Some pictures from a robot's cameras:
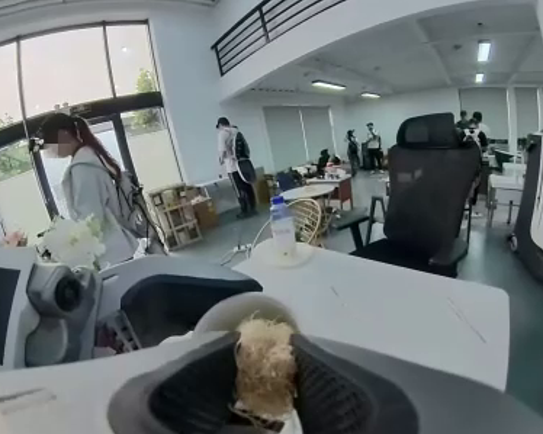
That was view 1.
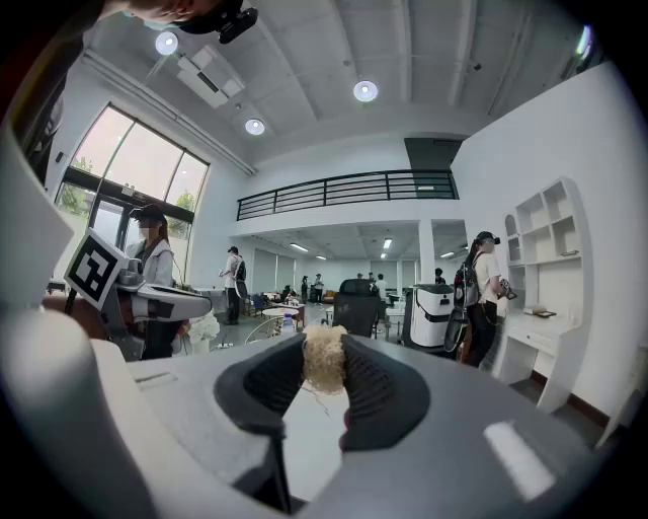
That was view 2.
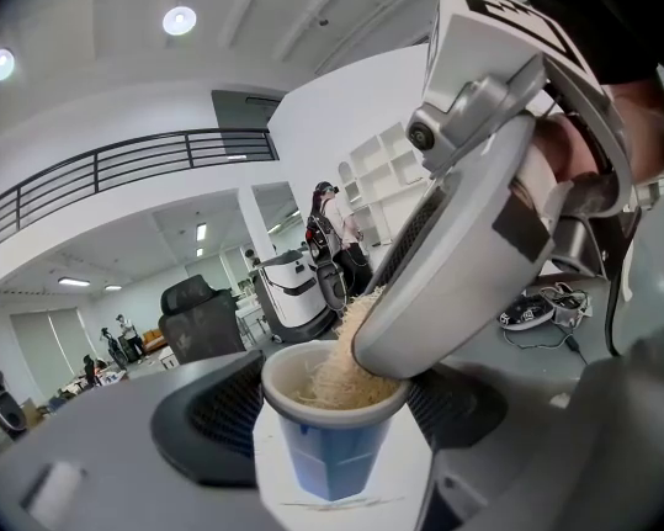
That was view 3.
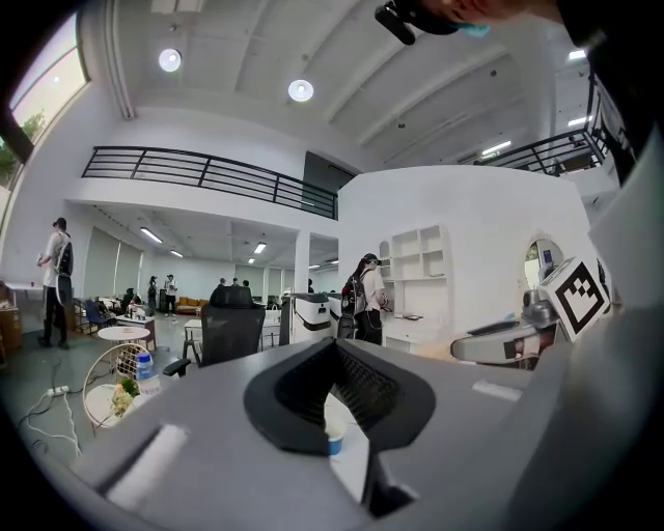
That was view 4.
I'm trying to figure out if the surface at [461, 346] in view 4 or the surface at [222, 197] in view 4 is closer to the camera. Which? surface at [461, 346] in view 4
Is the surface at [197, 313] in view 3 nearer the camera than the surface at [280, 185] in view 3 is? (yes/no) Yes
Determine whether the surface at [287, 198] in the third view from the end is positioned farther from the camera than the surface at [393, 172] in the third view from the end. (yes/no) Yes
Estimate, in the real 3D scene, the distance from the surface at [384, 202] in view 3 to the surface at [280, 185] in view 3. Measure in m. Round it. 2.2
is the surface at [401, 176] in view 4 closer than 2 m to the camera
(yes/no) No
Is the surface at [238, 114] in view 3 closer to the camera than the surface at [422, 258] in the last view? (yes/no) No
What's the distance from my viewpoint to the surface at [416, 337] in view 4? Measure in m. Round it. 1.4
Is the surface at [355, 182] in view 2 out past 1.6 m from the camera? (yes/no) Yes
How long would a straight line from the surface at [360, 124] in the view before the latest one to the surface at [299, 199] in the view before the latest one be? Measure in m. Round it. 1.7
